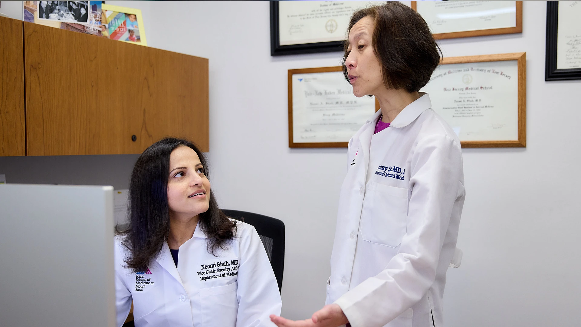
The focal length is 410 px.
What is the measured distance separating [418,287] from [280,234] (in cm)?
69

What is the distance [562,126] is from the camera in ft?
5.96

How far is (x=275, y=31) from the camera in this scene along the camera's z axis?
7.55 feet

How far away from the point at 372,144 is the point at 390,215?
10.1 inches

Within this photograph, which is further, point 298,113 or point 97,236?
point 298,113

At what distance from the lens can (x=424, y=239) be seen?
100 cm

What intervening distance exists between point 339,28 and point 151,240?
1467 millimetres

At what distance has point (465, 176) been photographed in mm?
1967

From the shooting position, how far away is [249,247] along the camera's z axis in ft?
4.71

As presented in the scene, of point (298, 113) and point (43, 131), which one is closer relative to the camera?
point (43, 131)

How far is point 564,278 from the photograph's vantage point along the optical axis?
5.95 ft

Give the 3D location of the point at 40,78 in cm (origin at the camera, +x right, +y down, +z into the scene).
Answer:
(-100, -34, 164)

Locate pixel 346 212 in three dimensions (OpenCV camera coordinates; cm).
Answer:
(18, 15, 130)

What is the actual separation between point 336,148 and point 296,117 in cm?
29

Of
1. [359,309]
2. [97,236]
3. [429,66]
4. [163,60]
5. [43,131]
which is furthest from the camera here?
[163,60]

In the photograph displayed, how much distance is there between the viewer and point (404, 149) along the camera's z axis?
3.89ft

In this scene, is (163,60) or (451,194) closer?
(451,194)

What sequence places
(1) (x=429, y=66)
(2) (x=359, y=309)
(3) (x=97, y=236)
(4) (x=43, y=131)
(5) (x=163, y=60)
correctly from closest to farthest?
(3) (x=97, y=236)
(2) (x=359, y=309)
(1) (x=429, y=66)
(4) (x=43, y=131)
(5) (x=163, y=60)

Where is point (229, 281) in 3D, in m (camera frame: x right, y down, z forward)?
(-0.20, 0.40, 1.38)

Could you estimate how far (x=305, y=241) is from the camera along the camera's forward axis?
7.52 ft

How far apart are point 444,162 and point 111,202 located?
801 mm

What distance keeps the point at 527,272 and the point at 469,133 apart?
69cm

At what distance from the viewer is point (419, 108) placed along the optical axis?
1.21m
